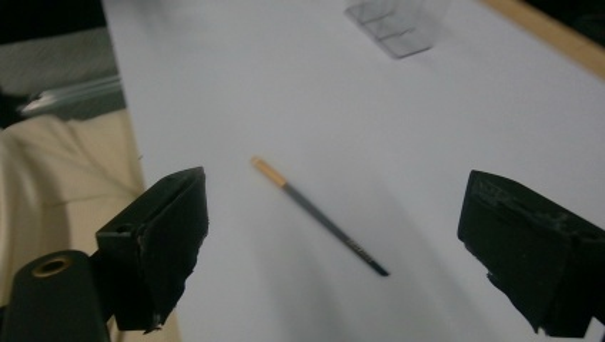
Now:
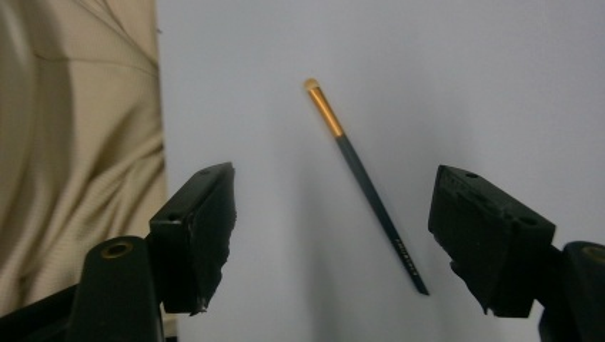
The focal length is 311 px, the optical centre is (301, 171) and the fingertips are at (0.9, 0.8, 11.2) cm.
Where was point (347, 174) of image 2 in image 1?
[296, 208]
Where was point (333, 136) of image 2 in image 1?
[278, 186]
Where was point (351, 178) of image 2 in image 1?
[301, 210]
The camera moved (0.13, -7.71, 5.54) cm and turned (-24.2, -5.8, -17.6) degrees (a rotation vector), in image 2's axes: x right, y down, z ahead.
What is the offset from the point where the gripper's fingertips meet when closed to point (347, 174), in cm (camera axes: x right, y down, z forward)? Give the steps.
Same point in image 1: (296, 208)
Lens distortion: small
Corrected for the turn = (296, 208) rotated by (24.2, 5.8, 17.6) degrees = (337, 77)
Shift in y = 77 - 174 = -97 px
Pixels from centre = 77 - 171 = -94 px
Depth = (focal length * move down - pixels from centre * move ahead) / shift = (311 * (-7.71) - (-94) * 5.54) / (-97) = (-2397.81 - (-520.76)) / (-97) = -1877.05 / (-97) = 19.4 cm
Right of the camera = (x - centre x) * depth / focal length = (347 - 301) * 19.4 / 311 = 2.9 cm
Down from the camera = (y - centre y) * depth / focal length = (174 - 171) * 19.4 / 311 = 0.2 cm
Offset = (right, down, depth) - fingertips = (2.9, 0.2, 19.4) - (0.9, 0.8, 11.2) = (2.0, -0.6, 8.2) cm
If I closed now, would that point be between the fingertips? no
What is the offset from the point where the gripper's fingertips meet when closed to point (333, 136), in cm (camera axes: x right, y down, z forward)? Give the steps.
Same point in image 1: (278, 186)
Lens distortion: small
Corrected for the turn = (278, 186) rotated by (24.2, 5.8, 17.6) degrees = (327, 48)
Shift in y = 48 - 136 = -88 px
Pixels from centre = 48 - 171 = -123 px
Depth = (focal length * move down - pixels from centre * move ahead) / shift = (311 * (-7.71) - (-123) * 5.54) / (-88) = (-2397.81 - (-681.42)) / (-88) = -1716.39 / (-88) = 19.5 cm
Right of the camera = (x - centre x) * depth / focal length = (333 - 301) * 19.5 / 311 = 2.0 cm
Down from the camera = (y - centre y) * depth / focal length = (136 - 171) * 19.5 / 311 = -2.2 cm
Offset = (right, down, depth) - fingertips = (2.0, -2.2, 19.5) - (0.9, 0.8, 11.2) = (1.1, -3.0, 8.3) cm
If I closed now, would that point be between the fingertips? no
